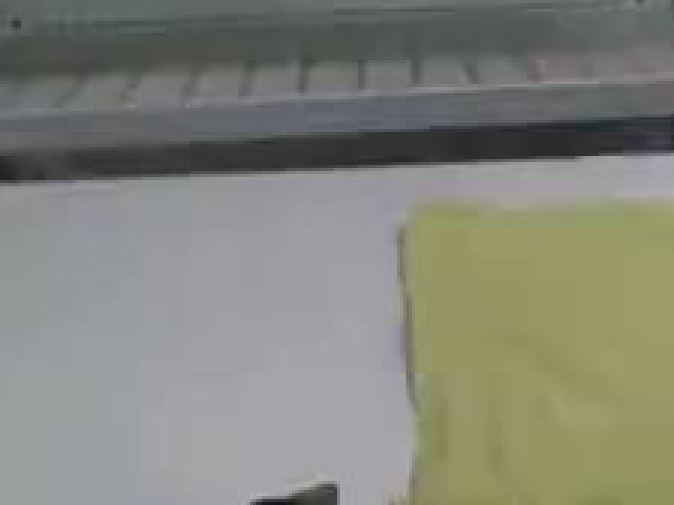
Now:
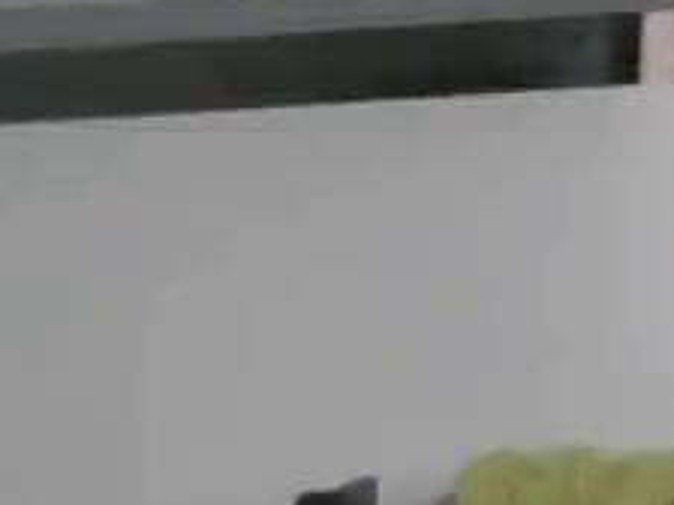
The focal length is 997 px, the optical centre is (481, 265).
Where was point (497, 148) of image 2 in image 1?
[471, 197]
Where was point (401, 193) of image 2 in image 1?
[388, 224]
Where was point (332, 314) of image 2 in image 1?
[315, 293]
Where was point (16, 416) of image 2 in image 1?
[92, 342]
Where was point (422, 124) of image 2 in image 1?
[420, 181]
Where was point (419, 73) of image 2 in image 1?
hidden
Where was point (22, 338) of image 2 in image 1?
[104, 301]
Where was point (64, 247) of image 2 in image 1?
[141, 252]
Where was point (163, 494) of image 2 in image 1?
[177, 383]
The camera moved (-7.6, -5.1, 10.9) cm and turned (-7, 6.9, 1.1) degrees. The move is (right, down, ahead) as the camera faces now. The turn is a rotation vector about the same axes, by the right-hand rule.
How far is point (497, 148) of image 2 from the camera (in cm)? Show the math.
In image 1: (471, 197)
Lens distortion: small
With the camera's turn undone = (471, 197) rotated by (7, -6.9, -1.1) degrees = (346, 73)
Shift in x = 346 − 497 = -151 px
Pixels from centre = 346 − 481 = -135 px
Depth = (focal length × move right − pixels from centre × move ahead) / shift = (997 × (-7.6) − (-135) × 10.9) / (-151) = (-7577.2 − (-1471.5)) / (-151) = -6105.7 / (-151) = 40.4 cm
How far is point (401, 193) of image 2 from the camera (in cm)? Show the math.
In image 1: (388, 224)
Lens distortion: small
With the camera's turn undone = (388, 224) rotated by (7, -6.9, -1.1) degrees = (261, 102)
Shift in x = 261 − 401 = -140 px
Pixels from centre = 261 − 481 = -220 px
Depth = (focal length × move right − pixels from centre × move ahead) / shift = (997 × (-7.6) − (-220) × 10.9) / (-140) = (-7577.2 − (-2398)) / (-140) = -5179.2 / (-140) = 37.0 cm
